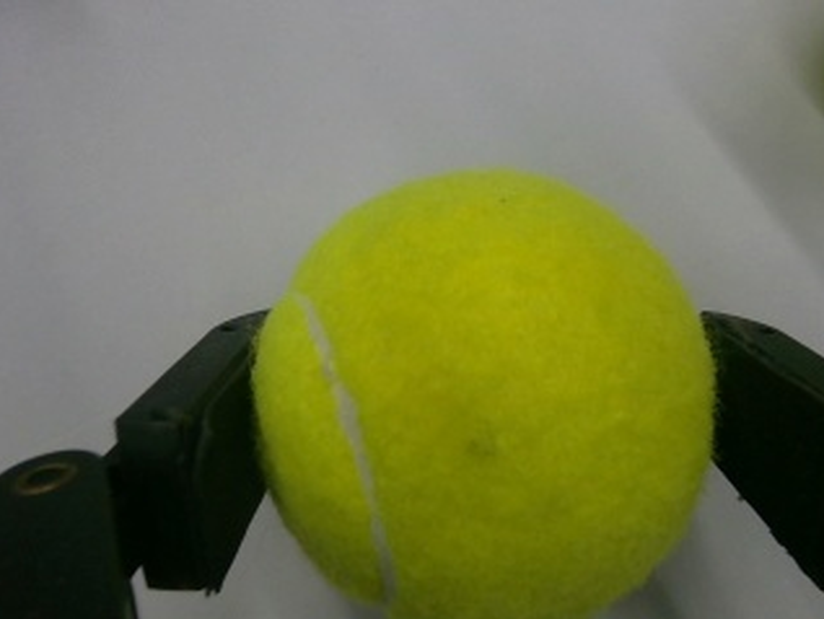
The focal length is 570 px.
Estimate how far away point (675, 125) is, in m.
0.14
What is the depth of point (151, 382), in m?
0.13
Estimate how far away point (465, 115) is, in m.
0.14
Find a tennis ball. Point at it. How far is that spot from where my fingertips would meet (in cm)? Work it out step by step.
Where the fingertips would meet: at (486, 343), depth ≈ 11.2 cm
Tennis ball: at (483, 371), depth ≈ 4.9 cm
Ahead = object depth − fingertip depth = 4.9 − 11.2 = -6.3 cm
Right of the fingertips ≈ -0.5 cm
Down from the fingertips ≈ -0.1 cm
Straight-line distance = √(ahead² + right² + down²) = √((-6.3)² + (-0.5)² + (-0.1)²) = 6.3 cm
